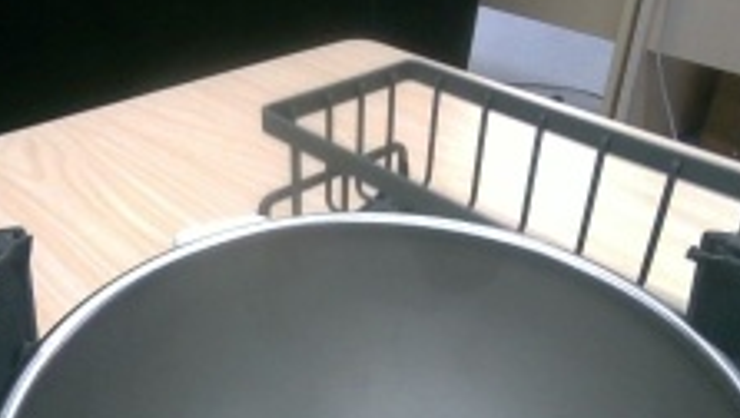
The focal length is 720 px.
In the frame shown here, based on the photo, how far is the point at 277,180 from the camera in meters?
0.45

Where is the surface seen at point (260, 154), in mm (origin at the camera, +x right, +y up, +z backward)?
(-74, 37, -480)

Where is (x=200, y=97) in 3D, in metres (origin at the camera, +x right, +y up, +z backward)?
(-0.134, 0.088, -0.558)

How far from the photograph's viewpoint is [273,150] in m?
0.48

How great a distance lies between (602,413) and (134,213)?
35.2 cm

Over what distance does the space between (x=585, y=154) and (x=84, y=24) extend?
74.1cm

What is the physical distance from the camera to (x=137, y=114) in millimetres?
524

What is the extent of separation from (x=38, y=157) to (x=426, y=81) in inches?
10.88

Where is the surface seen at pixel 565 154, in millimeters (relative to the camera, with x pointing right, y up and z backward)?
(129, 37, -501)

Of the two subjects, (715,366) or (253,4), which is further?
(253,4)

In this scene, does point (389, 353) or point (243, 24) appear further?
point (243, 24)

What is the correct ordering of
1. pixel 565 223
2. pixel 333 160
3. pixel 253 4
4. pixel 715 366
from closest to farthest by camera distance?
pixel 715 366 → pixel 333 160 → pixel 565 223 → pixel 253 4

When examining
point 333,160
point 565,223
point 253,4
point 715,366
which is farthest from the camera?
point 253,4

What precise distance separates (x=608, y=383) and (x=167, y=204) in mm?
355

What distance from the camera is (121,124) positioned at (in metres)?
0.51

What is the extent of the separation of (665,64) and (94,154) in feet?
5.32

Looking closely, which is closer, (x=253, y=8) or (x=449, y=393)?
(x=449, y=393)

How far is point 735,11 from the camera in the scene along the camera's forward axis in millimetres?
1572

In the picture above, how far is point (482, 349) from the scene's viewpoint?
0.352 ft

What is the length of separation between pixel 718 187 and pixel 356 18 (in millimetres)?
1261

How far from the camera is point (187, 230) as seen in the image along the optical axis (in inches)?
15.46

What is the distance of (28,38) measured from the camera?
90.6 cm

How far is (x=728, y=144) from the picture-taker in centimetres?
202.6
